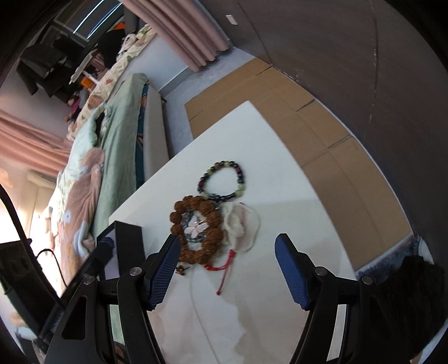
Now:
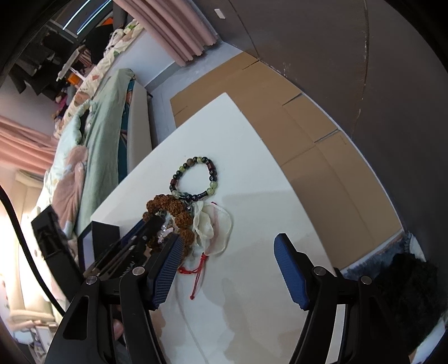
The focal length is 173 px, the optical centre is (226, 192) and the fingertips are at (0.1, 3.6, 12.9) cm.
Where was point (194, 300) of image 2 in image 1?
[220, 295]
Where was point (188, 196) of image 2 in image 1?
[217, 197]
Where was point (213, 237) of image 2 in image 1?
[243, 234]
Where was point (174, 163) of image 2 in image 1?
[201, 166]
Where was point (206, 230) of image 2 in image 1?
[236, 228]
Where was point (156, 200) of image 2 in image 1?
[185, 200]
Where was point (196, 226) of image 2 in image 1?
[228, 224]
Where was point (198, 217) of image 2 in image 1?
[228, 216]
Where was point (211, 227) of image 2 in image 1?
[240, 225]
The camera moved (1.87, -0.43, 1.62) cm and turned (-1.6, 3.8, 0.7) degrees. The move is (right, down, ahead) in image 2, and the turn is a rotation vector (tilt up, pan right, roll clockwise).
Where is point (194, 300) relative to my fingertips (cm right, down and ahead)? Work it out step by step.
Match in image 1: (220, 295)
Lens distortion: too large to triangulate
Depth by eye ≈ 16.9 cm
Right of the camera ≈ -3.7 cm
Down from the camera ≈ 12.3 cm
From the fingertips = (right, down, depth) - fingertips = (-3.7, 12.3, 16.9) - (0.1, 3.6, 12.9) = (-3.8, 8.7, 4.0) cm
If I closed now, would that point be between the fingertips? no
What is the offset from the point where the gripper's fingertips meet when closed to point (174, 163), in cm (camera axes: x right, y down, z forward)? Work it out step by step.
Match in image 1: (201, 166)
Lens distortion: too large to triangulate
Depth by eye ≈ 23.6 cm
Right of the camera ≈ -7.3 cm
Down from the camera ≈ -4.2 cm
From the fingertips = (right, down, depth) - fingertips = (-7.3, -4.2, 23.6) - (0.1, 3.6, 12.9) = (-7.4, -7.8, 10.7) cm
If I closed now, would that point be between the fingertips? no
